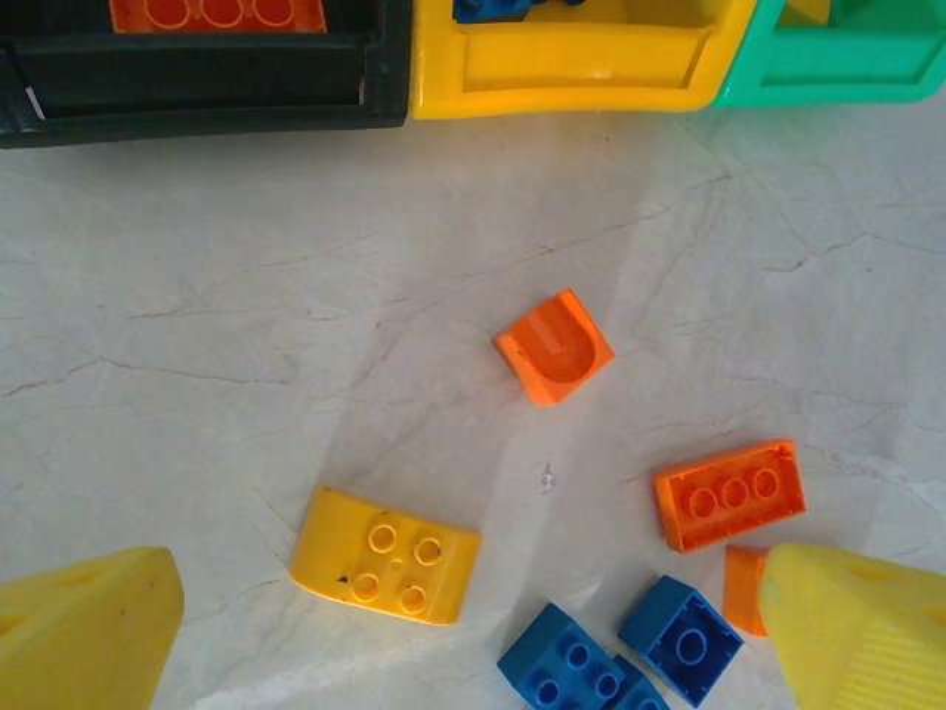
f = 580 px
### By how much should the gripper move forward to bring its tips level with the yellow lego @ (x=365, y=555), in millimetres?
I'd say 73 millimetres.

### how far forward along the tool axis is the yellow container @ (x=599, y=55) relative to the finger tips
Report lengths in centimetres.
About 15.4 centimetres, forward only.

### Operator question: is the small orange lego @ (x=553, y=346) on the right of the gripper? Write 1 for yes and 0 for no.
1

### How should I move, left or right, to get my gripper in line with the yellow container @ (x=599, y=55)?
Should be right.

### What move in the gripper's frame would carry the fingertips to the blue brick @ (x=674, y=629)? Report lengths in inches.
Go 3.1 inches right, 4.6 inches down and 3.2 inches forward.

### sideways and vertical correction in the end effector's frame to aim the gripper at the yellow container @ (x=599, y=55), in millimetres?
Go 46 millimetres right and 78 millimetres up.

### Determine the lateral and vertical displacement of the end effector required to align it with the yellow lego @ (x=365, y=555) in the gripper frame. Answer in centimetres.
You'd move 3.3 centimetres left and 6.8 centimetres down.

